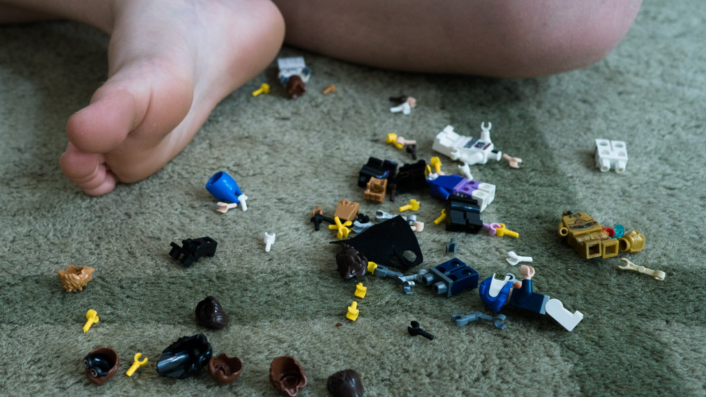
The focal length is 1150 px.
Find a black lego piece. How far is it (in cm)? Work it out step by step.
Position in the image: (388, 244)
Opposite edges: (333, 240), (421, 250)
Apparent span = sqrt((421 - 333)**2 + (250 - 240)**2) = 89 px
Actual span ~ 4.8 cm
Distance = focal length * actual span / apparent span = 1150 * 4.8 / 89 = 62.0 cm
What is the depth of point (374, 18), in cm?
76.9
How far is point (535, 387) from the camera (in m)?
0.562
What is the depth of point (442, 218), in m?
0.654
